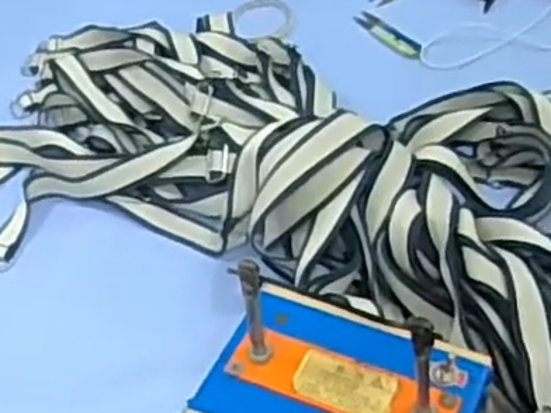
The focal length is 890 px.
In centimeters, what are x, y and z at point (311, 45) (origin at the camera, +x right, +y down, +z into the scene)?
(4.4, -19.7, 108.8)

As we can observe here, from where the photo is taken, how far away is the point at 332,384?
0.610 m

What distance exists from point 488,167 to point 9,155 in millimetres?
511

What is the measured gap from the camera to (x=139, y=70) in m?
0.997

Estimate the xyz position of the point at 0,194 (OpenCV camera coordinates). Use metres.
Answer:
(-0.290, -0.013, 0.942)

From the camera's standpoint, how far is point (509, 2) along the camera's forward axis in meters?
1.119

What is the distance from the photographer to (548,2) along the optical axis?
43.70 inches

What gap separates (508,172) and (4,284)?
0.511 metres

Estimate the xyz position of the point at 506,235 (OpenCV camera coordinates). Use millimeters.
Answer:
(195, 24, 753)

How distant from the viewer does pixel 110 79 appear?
1005 mm

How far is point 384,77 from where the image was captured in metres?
1.024

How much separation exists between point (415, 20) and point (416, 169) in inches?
15.00

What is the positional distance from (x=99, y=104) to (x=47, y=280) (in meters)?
0.207

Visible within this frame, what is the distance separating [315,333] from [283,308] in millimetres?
30

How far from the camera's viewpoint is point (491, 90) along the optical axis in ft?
3.083

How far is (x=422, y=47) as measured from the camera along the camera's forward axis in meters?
1.064

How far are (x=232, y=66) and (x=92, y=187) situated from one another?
21.2 cm

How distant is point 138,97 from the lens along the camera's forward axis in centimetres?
98.6
